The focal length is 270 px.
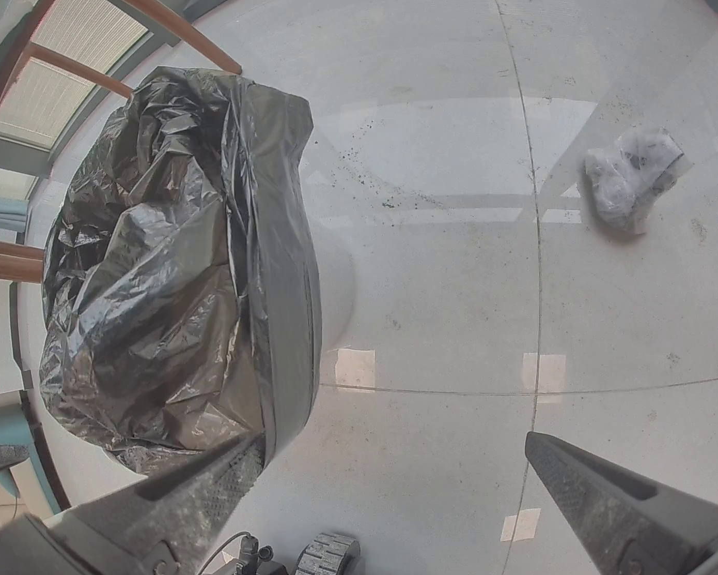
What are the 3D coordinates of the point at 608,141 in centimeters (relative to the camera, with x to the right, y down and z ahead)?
(30.7, -19.7, 22.7)

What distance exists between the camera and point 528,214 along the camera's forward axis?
10.34 inches

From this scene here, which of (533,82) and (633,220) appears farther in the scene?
(533,82)

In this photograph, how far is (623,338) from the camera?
211mm

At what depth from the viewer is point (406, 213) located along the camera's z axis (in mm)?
311

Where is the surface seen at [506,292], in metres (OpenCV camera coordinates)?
(0.162, 0.004, 0.266)

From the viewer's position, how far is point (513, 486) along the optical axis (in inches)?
9.24

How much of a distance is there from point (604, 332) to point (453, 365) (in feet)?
0.61

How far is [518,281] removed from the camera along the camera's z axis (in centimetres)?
26.2

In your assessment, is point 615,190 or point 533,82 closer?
point 615,190

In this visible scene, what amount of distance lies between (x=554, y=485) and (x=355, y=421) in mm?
284

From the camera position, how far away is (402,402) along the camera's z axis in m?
0.30

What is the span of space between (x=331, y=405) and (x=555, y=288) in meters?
0.31

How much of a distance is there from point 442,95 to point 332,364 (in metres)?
0.38

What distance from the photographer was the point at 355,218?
0.33 metres

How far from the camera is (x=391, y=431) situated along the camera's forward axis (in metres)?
0.30

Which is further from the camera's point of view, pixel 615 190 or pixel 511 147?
pixel 511 147

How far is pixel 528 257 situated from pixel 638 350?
18.1cm

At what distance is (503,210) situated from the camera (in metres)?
0.27

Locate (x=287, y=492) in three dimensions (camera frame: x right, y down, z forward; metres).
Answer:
(-0.119, 0.305, 0.338)

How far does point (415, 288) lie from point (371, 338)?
0.08 metres
